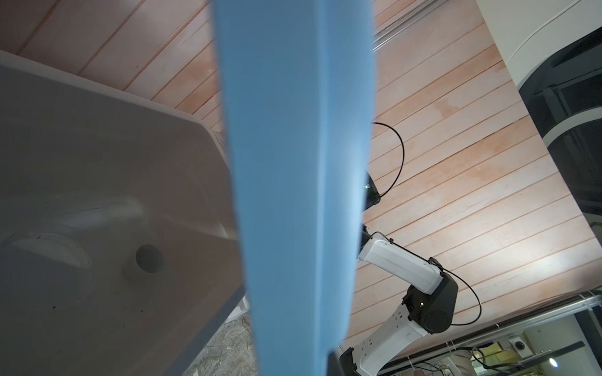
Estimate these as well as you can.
1. How far is it from the spot at pixel (425, 119) over to the spot at pixel (363, 335)?
(1) 81.1 centimetres (2) 47.9 centimetres
(1) 81.1 centimetres
2. What depth would a depth sensor at the camera report for the spot at pixel (363, 335)?
(1) 43.2 centimetres (2) 20.3 centimetres (3) 91.5 centimetres
(3) 91.5 centimetres
3. Depth of the spot at pixel (189, 74) from the viewer?
(1) 29.7 centimetres (2) 163.0 centimetres (3) 92.4 centimetres (4) 52.4 centimetres
(4) 52.4 centimetres
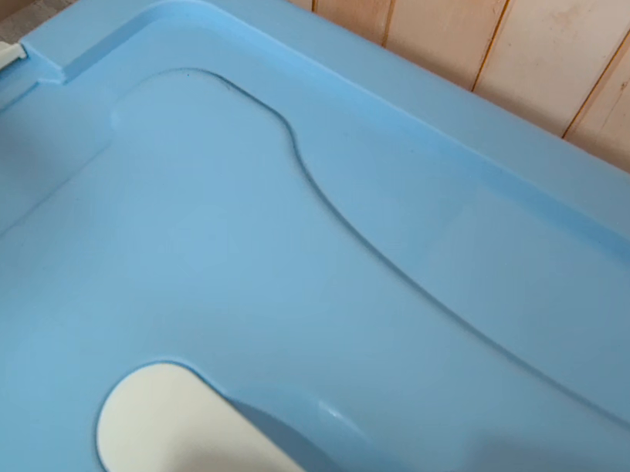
4. How far is it from the spot at pixel (523, 259) over to the spot at pixel (458, 245)?
1.6 centimetres
5. What depth would a depth sensor at the camera report for the spot at pixel (523, 259)?
(1) 3.2 centimetres (2) 1.6 centimetres (3) 6.5 centimetres (4) 13.2 centimetres
(4) 13.2 centimetres
6. Depth of the spot at pixel (206, 109) from the viewer?
(1) 25.6 centimetres (2) 15.3 centimetres (3) 5.5 centimetres (4) 9.1 centimetres
(2) 15.3 centimetres
